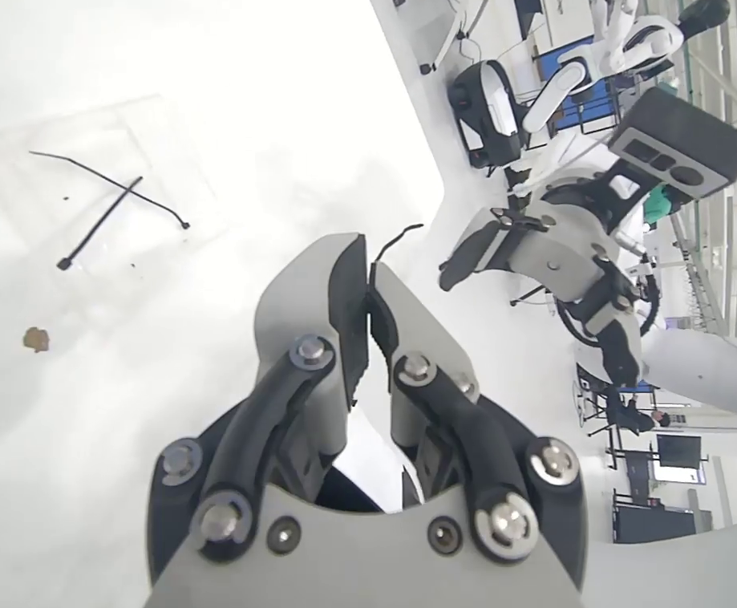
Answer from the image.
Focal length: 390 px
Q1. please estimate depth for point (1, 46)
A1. About 181 mm.

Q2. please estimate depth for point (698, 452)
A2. About 4798 mm.

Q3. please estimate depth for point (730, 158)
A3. About 188 mm.

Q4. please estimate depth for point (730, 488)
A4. About 4816 mm.

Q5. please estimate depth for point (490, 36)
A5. About 3128 mm.

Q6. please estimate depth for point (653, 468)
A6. About 5052 mm.

